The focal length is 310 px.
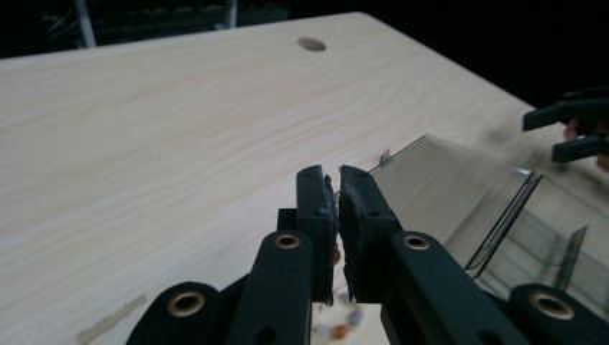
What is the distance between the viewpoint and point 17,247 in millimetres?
202

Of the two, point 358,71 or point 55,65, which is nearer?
point 55,65

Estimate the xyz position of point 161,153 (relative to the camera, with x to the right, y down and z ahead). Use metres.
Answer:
(-0.131, -0.018, 0.286)

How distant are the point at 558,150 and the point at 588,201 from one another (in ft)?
0.378

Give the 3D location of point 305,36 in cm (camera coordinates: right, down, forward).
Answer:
(0.1, -23.3, 53.2)

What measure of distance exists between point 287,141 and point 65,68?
0.256 metres

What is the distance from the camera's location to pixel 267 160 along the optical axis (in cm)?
30.9

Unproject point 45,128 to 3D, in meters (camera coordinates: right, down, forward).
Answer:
(-0.230, -0.039, 0.274)

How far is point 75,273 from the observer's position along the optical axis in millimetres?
199

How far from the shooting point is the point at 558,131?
0.501 meters

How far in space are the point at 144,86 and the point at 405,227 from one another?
1.031 feet

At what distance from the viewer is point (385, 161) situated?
34.9 centimetres

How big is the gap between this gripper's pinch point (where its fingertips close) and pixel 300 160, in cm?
20.8

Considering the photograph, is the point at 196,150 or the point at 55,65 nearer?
the point at 196,150

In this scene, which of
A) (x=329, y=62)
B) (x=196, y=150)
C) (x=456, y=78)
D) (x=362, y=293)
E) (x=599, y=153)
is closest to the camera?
(x=362, y=293)

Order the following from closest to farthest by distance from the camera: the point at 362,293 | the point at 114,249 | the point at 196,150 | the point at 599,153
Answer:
the point at 362,293 < the point at 114,249 < the point at 196,150 < the point at 599,153

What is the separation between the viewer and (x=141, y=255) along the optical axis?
217 mm

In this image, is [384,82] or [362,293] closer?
[362,293]

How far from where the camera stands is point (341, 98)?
1.377 feet

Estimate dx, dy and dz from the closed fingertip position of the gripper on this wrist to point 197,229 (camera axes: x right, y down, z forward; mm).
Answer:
(-92, 36, 127)

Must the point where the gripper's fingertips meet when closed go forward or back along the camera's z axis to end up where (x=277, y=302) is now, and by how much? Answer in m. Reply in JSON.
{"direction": "back", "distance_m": 0.060}

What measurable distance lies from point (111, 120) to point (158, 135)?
4.9cm

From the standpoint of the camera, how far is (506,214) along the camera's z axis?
0.876ft

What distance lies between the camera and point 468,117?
46.7 centimetres

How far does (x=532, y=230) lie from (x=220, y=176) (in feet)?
1.054

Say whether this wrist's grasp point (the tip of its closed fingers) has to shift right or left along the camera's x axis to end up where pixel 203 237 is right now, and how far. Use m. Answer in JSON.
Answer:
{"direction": "left", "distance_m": 0.087}

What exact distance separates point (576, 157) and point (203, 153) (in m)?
0.388
